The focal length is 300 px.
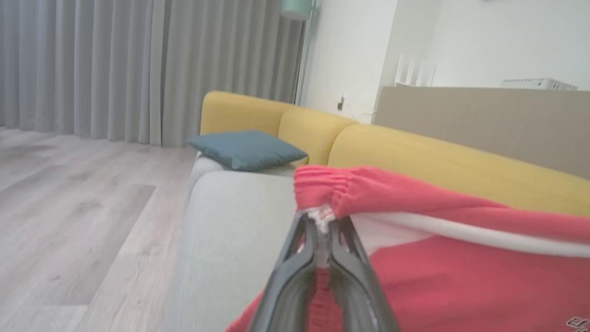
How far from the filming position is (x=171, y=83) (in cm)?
334.5

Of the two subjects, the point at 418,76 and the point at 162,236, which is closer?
the point at 162,236

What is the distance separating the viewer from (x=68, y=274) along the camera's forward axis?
1079mm

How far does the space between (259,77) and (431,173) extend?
303.7cm

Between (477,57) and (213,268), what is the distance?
4.945 feet

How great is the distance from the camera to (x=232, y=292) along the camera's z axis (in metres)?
0.56

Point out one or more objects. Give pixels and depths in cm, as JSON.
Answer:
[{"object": "grey seat", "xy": [234, 230], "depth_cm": 80.2}]

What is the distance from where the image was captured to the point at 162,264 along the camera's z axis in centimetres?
123.4

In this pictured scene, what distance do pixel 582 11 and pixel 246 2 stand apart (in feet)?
10.04

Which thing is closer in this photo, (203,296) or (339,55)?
(203,296)

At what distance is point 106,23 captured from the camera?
3.07 metres

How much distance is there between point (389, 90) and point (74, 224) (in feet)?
5.61

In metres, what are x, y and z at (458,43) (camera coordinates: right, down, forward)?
(0.857, -0.644, 1.544)

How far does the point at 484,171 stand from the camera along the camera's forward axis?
666 mm

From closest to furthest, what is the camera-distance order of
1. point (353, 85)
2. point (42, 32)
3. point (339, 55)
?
1. point (353, 85)
2. point (339, 55)
3. point (42, 32)

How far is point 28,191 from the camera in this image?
170.6cm

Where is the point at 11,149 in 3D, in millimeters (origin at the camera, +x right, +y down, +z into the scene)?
(-2192, -130, 2424)

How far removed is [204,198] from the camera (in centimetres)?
106.0
